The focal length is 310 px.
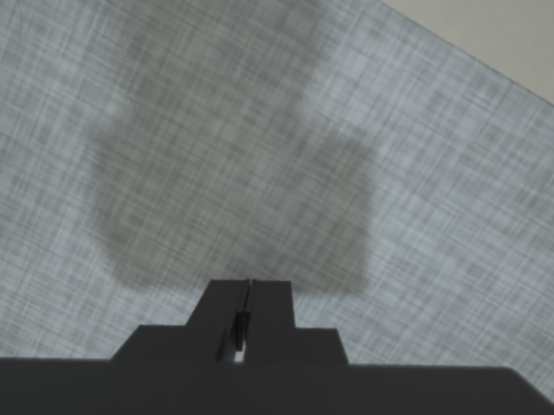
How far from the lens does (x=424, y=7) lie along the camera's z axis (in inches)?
37.76

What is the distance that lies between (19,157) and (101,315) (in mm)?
74

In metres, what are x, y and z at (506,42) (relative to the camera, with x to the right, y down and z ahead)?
(0.717, -0.515, 0.968)

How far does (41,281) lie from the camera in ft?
0.444

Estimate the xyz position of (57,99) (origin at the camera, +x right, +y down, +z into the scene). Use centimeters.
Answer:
(-8.7, -4.3, 12.3)

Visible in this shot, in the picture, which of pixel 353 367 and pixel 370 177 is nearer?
pixel 353 367

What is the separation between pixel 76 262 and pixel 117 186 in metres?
0.039

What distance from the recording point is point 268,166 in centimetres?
12.5

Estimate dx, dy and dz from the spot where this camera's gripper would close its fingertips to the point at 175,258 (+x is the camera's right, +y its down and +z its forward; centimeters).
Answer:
(-3.3, -1.5, 0.3)

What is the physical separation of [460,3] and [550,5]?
269mm

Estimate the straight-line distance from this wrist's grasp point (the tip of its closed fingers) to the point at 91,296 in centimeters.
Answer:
7.1

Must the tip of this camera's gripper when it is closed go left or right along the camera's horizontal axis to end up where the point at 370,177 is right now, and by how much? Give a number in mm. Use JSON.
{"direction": "right", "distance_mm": 48}

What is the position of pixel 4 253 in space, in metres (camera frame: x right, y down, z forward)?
(-0.118, 0.020, 0.134)

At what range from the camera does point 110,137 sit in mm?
125

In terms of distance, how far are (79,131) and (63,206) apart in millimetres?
32

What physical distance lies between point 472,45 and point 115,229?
1.199 meters

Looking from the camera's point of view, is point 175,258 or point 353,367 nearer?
point 353,367

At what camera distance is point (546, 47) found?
3.171 feet

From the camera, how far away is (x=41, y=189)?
12.9 cm

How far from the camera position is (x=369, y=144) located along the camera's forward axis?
12.2cm

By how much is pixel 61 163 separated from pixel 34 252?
0.136 ft

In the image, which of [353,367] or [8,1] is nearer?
[353,367]

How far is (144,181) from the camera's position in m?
0.127

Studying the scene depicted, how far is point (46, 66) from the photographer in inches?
4.77
